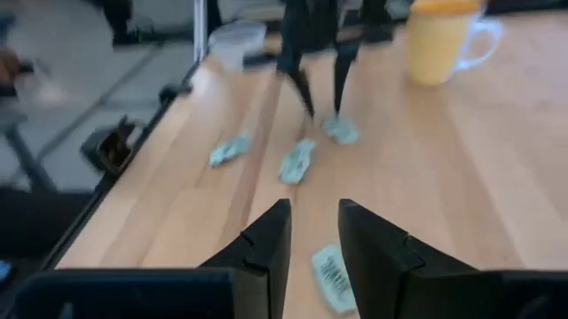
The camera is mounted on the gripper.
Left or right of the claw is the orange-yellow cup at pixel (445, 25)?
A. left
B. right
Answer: B
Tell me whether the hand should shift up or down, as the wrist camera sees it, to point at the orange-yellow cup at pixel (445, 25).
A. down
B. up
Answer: B
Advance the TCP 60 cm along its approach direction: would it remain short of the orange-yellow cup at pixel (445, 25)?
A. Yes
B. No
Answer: B
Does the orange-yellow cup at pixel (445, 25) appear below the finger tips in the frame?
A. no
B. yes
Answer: A
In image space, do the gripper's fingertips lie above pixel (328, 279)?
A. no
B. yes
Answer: B
